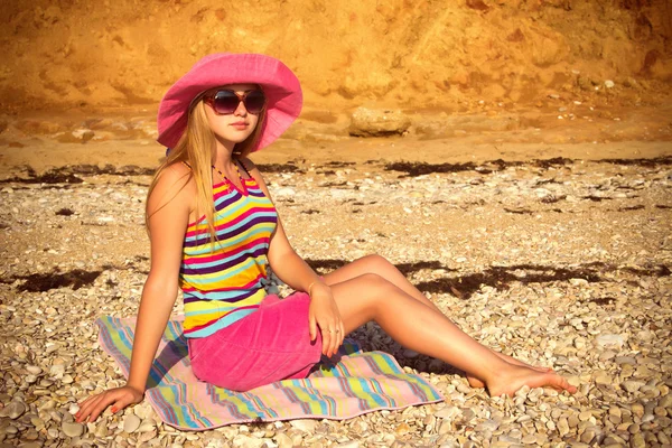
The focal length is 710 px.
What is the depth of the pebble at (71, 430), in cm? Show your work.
Edge pixels: (61, 429), (83, 429)
Real span ≈ 11.0 cm
Span in the image = 83 - 61 = 22 px
Depth = focal length * real span / span in the image = 710 * 11.0 / 22 = 355.0 cm
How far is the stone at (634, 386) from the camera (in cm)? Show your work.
Edge pixels: (621, 383), (644, 385)
Real span ≈ 12.7 cm
Span in the image = sqrt((644 - 621)^2 + (385 - 383)^2) = 23 px
Depth = focal length * real span / span in the image = 710 * 12.7 / 23 = 392.0 cm
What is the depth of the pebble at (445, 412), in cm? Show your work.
Edge pixels: (434, 413), (460, 412)
Real span ≈ 13.7 cm
Span in the image = sqrt((460 - 434)^2 + (413 - 412)^2) = 26 px
Depth = focal length * real span / span in the image = 710 * 13.7 / 26 = 374.1 cm
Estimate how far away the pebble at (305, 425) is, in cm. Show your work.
Edge pixels: (289, 421), (315, 429)
Real span ≈ 13.9 cm
Span in the image = sqrt((315 - 289)^2 + (429 - 421)^2) = 27 px
Depth = focal length * real span / span in the image = 710 * 13.9 / 27 = 365.5 cm
